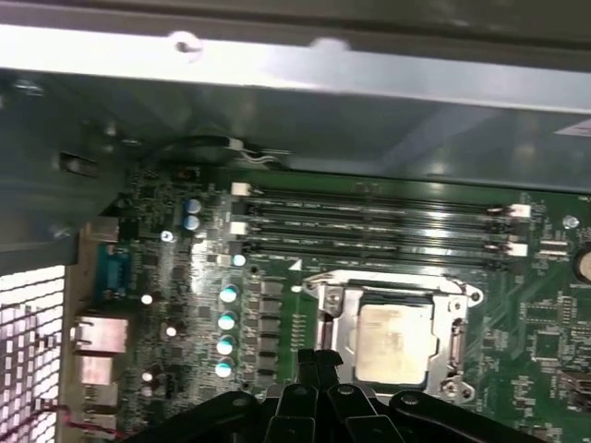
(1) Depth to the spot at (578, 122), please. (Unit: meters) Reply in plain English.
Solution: The spot at (578, 122) has a depth from the camera of 0.095 meters.
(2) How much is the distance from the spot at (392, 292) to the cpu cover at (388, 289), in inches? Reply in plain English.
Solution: The estimated distance from the cpu cover at (388, 289) to the spot at (392, 292) is 0.1 inches.
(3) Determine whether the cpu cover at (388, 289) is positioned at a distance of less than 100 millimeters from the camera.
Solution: no
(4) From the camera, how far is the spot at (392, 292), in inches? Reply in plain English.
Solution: From the lens, the spot at (392, 292) is about 8.0 inches away.
